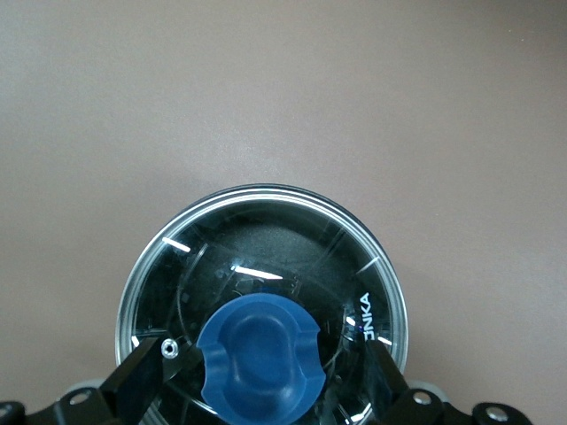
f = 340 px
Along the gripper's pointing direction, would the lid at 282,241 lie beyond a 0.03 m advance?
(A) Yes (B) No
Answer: (A) Yes
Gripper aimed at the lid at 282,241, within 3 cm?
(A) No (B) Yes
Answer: (A) No
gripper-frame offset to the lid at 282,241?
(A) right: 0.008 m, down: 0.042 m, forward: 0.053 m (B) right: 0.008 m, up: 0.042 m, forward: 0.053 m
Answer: (B) right: 0.008 m, up: 0.042 m, forward: 0.053 m
